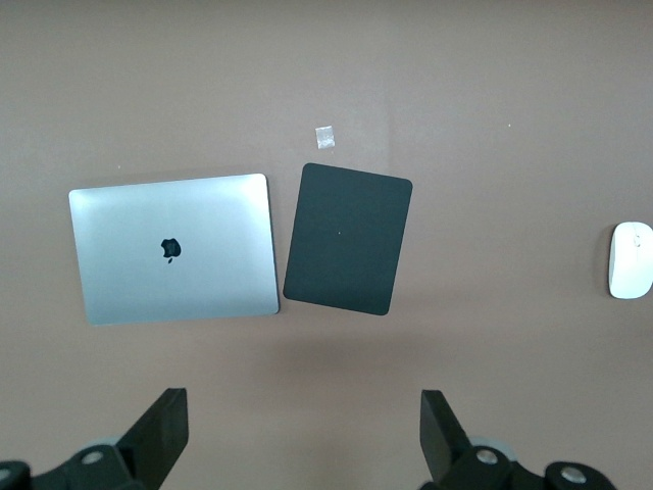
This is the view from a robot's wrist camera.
> Need to know the nearer one: the spot at (442, 454) or the spot at (408, 45).
spot at (442, 454)
> I'm wondering how far the spot at (41, 231) is from the spot at (288, 183). In millimeters, please.
394
> What's the depth to the spot at (41, 231) (millimeters)?
610
> How far are the spot at (474, 417) and the spot at (76, 182) from each other (millimeters)?
715
> I want to know how far the spot at (474, 417) is from the camera. In millimeters, please.
616
> Report the depth value at the spot at (76, 182). In millimeters, please.
598
